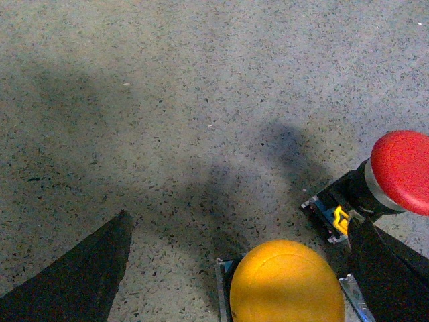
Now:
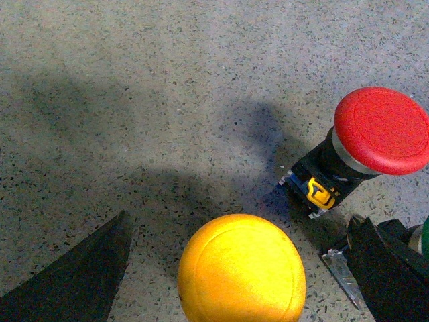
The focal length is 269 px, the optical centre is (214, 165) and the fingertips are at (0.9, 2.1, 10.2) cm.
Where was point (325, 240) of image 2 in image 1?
[342, 264]
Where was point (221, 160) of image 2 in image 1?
[247, 179]
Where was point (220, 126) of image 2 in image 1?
[248, 146]
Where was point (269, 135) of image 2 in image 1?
[293, 158]
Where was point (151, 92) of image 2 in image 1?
[184, 106]
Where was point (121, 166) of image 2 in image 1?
[153, 176]
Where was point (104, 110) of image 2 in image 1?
[138, 119]
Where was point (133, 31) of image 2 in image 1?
[168, 46]
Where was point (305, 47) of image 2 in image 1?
[331, 75]
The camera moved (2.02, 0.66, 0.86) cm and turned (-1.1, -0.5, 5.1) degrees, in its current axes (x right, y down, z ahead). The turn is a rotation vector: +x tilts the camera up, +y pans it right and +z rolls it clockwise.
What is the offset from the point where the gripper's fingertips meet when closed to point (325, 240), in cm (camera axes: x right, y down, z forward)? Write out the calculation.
Match in image 1: (342, 264)
Lens distortion: small
With the camera's turn undone = (342, 264) rotated by (1.1, 0.5, -5.1) degrees = (352, 247)
Disparity in x = 352 - 325 = 27 px
Pixels from centre = 352 - 214 = 138 px
Depth = (focal length · move right - pixels from centre · move ahead) / disparity = (269 · 2.02 - 138 · 0.86) / 27 = (543.38 - 118.68) / 27 = 424.7 / 27 = 15.7 cm
Right of the camera = (x - centre x) · depth / focal length = (325 - 214) · 15.7 / 269 = 6.5 cm
Down from the camera = (y - centre y) · depth / focal length = (240 - 165) · 15.7 / 269 = 4.4 cm
Offset = (right, down, depth) - fingertips = (6.5, 4.4, 15.7) - (0.9, 2.1, 10.2) = (5.6, 2.3, 5.5) cm
Is that point where the fingertips would close? no
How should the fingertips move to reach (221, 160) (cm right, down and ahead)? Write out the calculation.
Match in image 1: (247, 179)
Lens distortion: small
With the camera's turn undone = (247, 179) rotated by (1.1, 0.5, -5.1) degrees = (250, 171)
Disparity in x = 250 - 221 = 29 px
Pixels from centre = 250 - 214 = 36 px
Depth = (focal length · move right - pixels from centre · move ahead) / disparity = (269 · 2.02 - 36 · 0.86) / 29 = (543.38 - 30.96) / 29 = 512.42 / 29 = 17.7 cm
Right of the camera = (x - centre x) · depth / focal length = (221 - 214) · 17.7 / 269 = 0.5 cm
Down from the camera = (y - centre y) · depth / focal length = (160 - 165) · 17.7 / 269 = -0.3 cm
Offset = (right, down, depth) - fingertips = (0.5, -0.3, 17.7) - (0.9, 2.1, 10.2) = (-0.4, -2.4, 7.5) cm
Is that point where the fingertips would close? no
